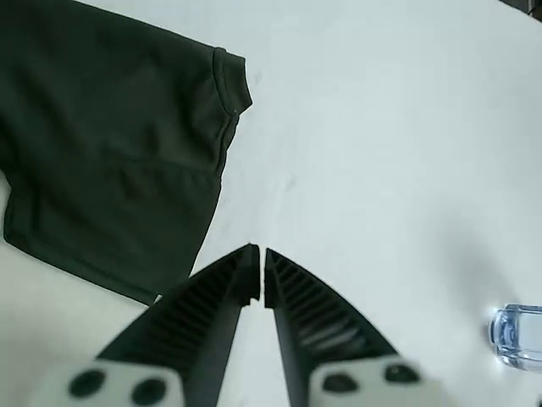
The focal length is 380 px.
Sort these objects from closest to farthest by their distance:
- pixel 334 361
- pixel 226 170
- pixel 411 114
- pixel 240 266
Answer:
1. pixel 334 361
2. pixel 240 266
3. pixel 226 170
4. pixel 411 114

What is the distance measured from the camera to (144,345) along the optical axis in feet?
0.28

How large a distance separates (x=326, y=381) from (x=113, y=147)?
258 mm

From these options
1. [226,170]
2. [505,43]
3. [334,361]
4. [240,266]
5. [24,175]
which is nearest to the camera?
[334,361]

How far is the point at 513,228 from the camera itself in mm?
412

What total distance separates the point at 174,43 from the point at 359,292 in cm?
26.0

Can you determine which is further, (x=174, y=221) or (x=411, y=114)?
(x=411, y=114)

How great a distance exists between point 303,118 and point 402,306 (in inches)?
7.68

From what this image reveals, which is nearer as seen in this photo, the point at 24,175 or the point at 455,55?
the point at 24,175

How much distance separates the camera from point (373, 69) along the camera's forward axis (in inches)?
15.56

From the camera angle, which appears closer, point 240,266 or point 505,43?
point 240,266

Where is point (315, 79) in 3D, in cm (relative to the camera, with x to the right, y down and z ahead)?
(3.4, -12.0, 36.9)

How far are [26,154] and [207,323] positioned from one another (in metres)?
0.24

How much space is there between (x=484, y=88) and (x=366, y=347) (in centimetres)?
44.7

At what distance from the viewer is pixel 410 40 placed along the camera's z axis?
1.379ft

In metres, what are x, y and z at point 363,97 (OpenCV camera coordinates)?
(0.083, -0.107, 0.384)

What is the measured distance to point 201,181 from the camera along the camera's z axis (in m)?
0.29

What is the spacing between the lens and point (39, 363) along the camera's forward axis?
25.2 centimetres

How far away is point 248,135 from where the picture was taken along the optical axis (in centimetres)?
33.3

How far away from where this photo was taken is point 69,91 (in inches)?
11.21

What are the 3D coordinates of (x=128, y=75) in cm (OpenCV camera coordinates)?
(-11.9, -10.1, 30.0)

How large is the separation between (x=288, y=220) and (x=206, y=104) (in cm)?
11.7

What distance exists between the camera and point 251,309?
0.30 metres
